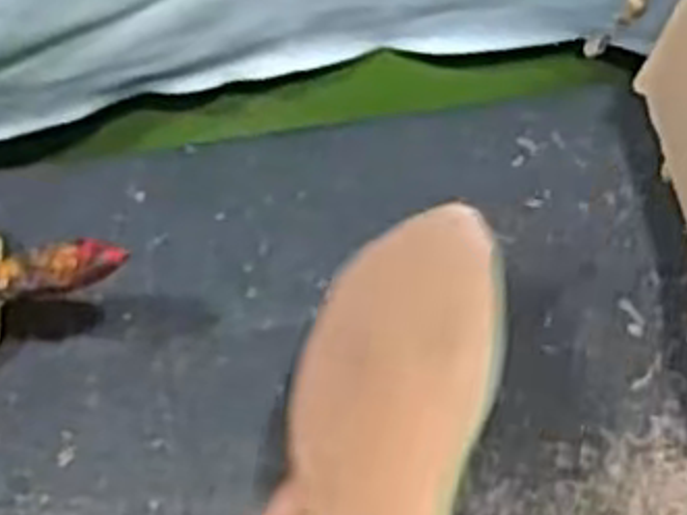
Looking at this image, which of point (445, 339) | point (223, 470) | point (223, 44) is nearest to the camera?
point (445, 339)

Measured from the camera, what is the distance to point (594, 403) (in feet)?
2.189

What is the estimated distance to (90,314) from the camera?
64.9 cm

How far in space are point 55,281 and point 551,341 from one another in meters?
0.245

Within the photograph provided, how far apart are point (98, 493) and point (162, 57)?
16.55 inches

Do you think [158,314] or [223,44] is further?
[223,44]

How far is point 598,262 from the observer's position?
0.670 meters

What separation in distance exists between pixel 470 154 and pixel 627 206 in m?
0.081

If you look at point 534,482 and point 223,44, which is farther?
point 223,44

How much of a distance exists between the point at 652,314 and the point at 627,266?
26 mm

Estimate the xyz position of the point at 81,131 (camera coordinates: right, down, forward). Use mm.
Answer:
(-191, -92, 1023)

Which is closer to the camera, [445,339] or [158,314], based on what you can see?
[445,339]

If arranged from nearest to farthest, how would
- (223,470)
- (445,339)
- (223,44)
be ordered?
1. (445,339)
2. (223,470)
3. (223,44)

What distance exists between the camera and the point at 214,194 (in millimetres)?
673

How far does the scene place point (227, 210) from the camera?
26.34 inches

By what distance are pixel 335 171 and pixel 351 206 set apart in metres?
0.022

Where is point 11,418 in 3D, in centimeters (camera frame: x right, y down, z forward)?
(-15.2, 7.3, 64.8)

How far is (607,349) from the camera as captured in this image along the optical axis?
66.9cm

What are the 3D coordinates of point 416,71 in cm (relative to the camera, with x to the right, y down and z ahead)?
(5.4, -13.9, 103.5)

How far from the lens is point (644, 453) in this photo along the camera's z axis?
0.656 meters

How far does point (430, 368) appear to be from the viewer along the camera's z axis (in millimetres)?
513

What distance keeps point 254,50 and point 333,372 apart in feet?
1.664

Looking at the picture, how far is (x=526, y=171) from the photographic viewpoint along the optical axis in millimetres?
684
